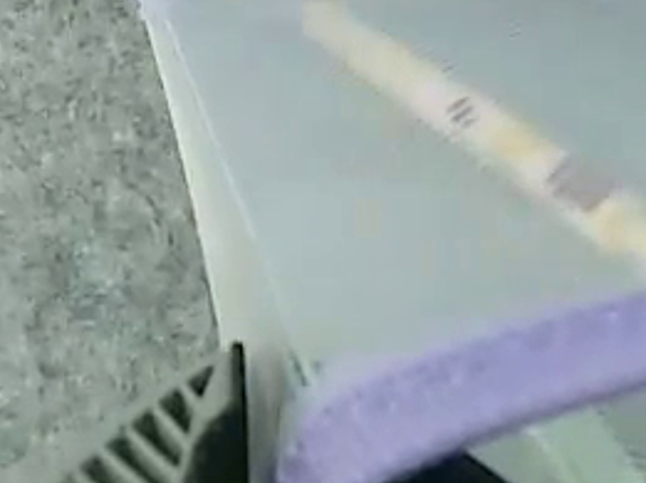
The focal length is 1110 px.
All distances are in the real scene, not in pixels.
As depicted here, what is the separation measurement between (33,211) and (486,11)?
125 mm

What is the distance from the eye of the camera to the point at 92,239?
28.5cm

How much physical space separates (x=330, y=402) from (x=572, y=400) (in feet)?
0.074

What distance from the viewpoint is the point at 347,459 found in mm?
104

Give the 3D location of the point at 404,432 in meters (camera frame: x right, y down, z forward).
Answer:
(0.007, 0.017, 0.103)

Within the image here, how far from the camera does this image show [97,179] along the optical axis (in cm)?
28.7

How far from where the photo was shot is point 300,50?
0.867 feet

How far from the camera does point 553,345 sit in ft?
0.337

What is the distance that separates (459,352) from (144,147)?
196mm

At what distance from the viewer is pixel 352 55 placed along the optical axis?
262 mm

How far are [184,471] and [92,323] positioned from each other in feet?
0.593

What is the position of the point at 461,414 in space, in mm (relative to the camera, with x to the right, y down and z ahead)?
(13, 16, 102)

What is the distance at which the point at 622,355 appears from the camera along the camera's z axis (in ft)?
0.336

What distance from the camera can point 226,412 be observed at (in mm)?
119

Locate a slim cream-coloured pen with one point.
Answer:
[503, 134]
